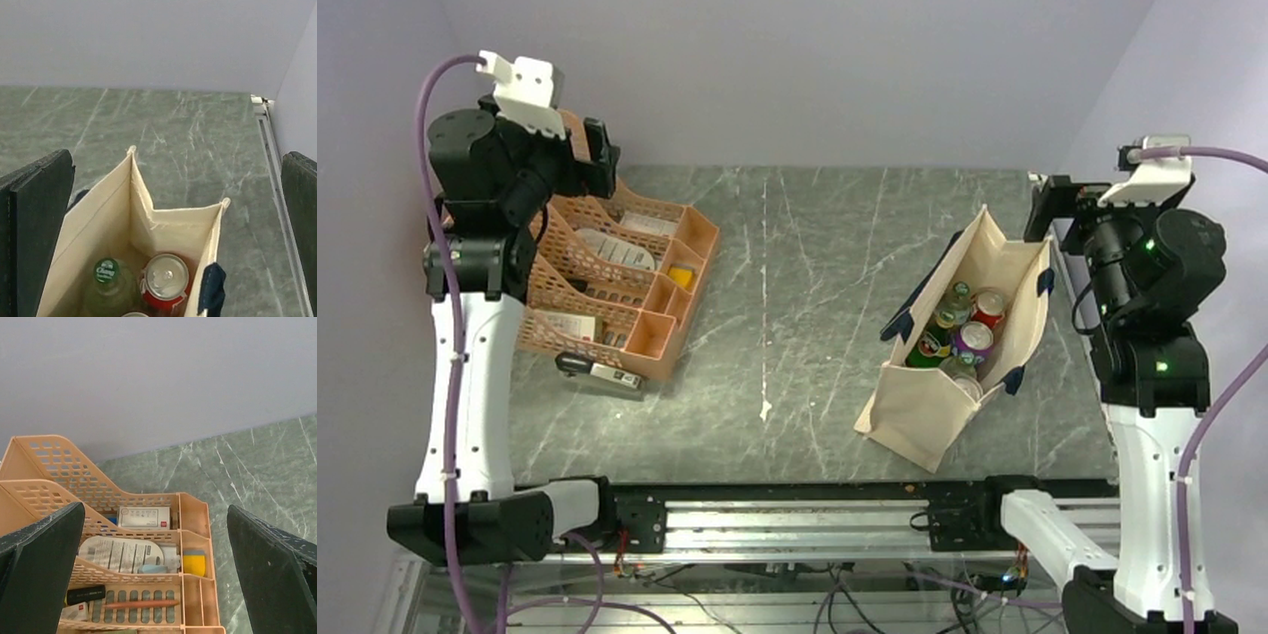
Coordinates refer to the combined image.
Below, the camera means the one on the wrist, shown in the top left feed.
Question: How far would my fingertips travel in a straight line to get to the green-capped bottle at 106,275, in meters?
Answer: 0.285 m.

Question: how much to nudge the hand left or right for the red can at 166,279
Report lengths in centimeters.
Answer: Left by 2.6 cm.

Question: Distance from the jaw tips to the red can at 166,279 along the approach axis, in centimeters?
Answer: 3.4 cm.

